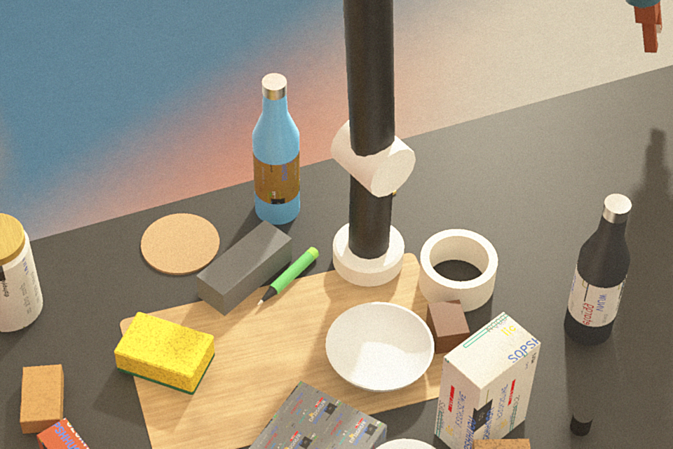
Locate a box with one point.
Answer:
(41,398)

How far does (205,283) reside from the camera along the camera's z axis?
1749 millimetres

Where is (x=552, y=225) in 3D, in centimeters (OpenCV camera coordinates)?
(28.8, 0.1, 187.6)

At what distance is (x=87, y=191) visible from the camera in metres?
3.07

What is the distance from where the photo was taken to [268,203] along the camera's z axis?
1842mm

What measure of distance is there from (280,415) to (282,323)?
0.18 m

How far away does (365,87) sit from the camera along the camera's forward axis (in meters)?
1.55

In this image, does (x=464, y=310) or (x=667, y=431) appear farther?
(x=464, y=310)

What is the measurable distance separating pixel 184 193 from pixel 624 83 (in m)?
1.27

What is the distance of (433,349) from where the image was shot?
1697 mm

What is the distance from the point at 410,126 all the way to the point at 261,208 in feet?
4.59

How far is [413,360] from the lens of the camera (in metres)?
1.72

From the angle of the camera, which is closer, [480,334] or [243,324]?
[480,334]

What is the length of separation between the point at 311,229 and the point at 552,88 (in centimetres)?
157.3

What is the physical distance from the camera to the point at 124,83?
10.811ft

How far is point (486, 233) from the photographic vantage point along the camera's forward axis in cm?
186.5

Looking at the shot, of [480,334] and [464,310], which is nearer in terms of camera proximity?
[480,334]

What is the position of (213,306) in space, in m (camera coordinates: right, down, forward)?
(-0.155, 0.104, 1.774)
